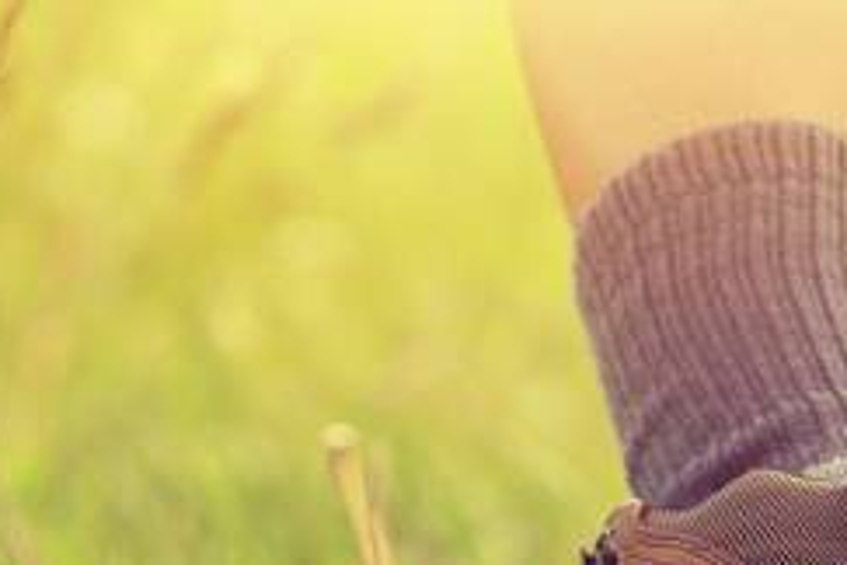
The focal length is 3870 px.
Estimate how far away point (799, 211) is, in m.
1.112
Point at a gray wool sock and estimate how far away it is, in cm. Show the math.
Location: (744, 305)
Edge pixels: (698, 500), (786, 123)
Size in the image = √((786 - 698)² + (500 - 123)²) = 387 px
True size ≈ 11.2 cm
Distance from the camera = focal length · true size / size in the image = 3870 · 11.2 / 387 = 112.0 cm
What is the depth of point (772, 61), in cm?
111.7
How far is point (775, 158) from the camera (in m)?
1.116
